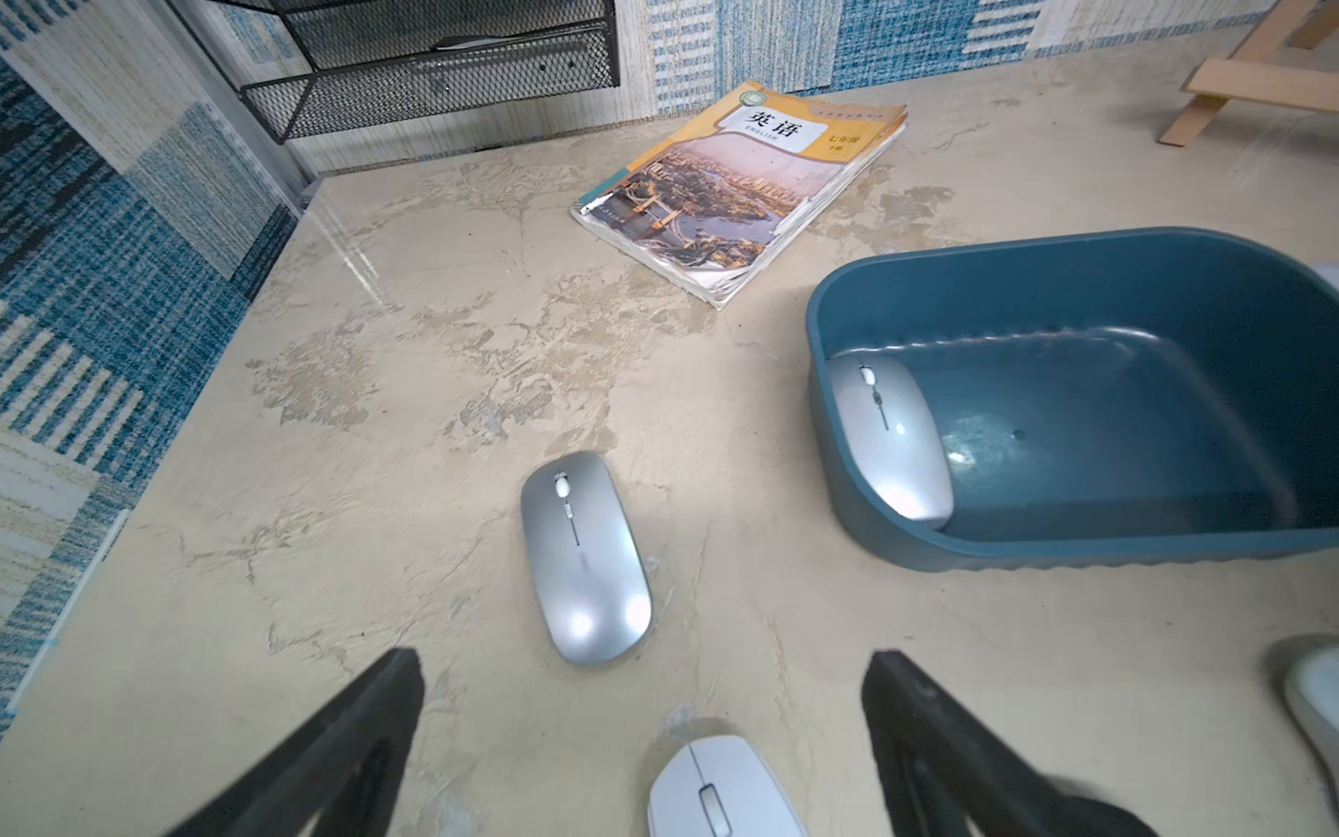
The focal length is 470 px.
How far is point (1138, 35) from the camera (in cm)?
48.8
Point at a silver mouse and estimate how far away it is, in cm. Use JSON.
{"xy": [890, 428], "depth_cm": 24.7}
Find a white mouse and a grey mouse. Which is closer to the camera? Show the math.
White mouse: pixel (718, 794), depth ≈ 18.4 cm
Grey mouse: pixel (588, 573), depth ≈ 23.4 cm
Comparison: 18.4 < 23.4
Closer to the camera: white mouse
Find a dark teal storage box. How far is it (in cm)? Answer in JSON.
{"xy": [1123, 367], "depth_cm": 27.5}
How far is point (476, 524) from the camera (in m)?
0.282
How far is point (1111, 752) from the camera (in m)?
0.192
